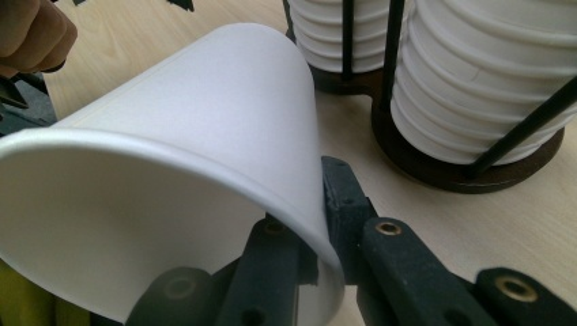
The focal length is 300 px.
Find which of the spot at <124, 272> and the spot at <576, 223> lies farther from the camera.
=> The spot at <576, 223>
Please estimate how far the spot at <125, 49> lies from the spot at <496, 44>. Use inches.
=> 12.3 inches
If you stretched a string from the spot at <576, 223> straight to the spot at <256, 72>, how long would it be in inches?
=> 7.2 inches
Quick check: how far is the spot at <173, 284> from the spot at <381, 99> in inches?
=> 6.6 inches
